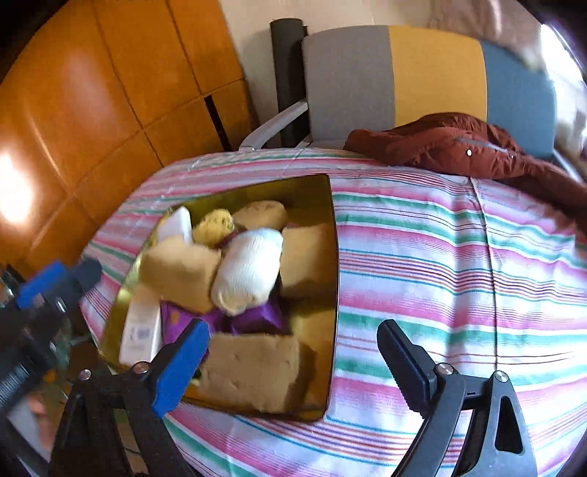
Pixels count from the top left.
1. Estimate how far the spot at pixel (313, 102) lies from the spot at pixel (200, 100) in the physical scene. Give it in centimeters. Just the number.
55.8
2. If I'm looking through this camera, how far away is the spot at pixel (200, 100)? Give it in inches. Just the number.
33.4
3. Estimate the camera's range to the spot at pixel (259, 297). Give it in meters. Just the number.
0.178
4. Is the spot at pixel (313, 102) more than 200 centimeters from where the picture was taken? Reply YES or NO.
NO.
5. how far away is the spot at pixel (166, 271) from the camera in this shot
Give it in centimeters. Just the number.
18.0
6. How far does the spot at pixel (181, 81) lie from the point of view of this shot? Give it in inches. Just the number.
27.9
